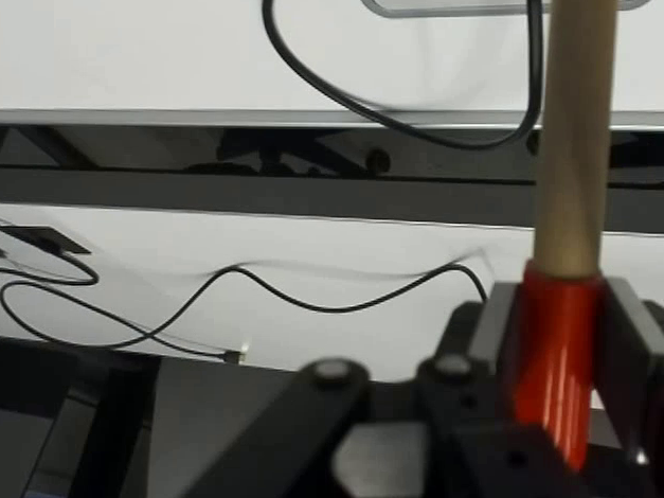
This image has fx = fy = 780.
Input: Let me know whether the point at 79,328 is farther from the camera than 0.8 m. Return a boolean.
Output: true
